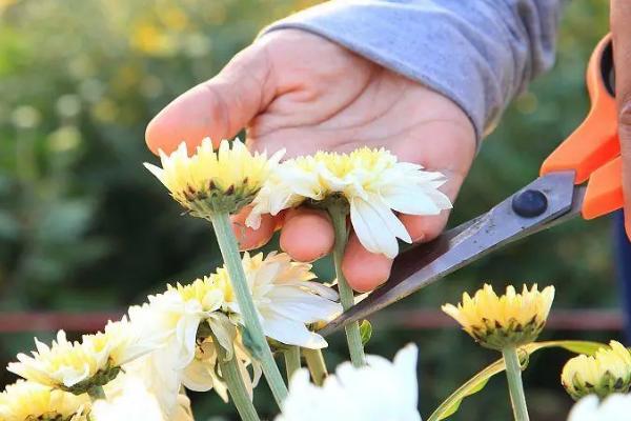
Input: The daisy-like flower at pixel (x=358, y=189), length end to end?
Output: roughly 54 mm
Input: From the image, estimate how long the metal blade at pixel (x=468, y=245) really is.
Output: roughly 97 mm
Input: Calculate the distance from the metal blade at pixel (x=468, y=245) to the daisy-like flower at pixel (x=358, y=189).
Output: roughly 78 mm
